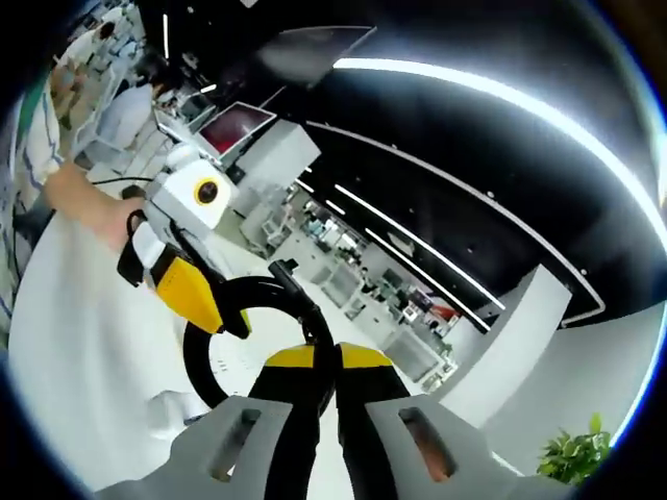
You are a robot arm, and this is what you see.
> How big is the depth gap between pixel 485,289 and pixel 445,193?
The gap is 0.63 meters.
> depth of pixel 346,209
5.48 meters or so.
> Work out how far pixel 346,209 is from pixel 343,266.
Somewhere around 3.11 meters.
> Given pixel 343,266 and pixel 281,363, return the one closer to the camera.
Pixel 281,363 is nearer the lens.
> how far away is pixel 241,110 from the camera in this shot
That's 0.69 meters.
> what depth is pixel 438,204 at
Somewhere near 3.35 meters.
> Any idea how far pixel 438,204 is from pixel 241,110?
Around 3.42 meters, point to point.
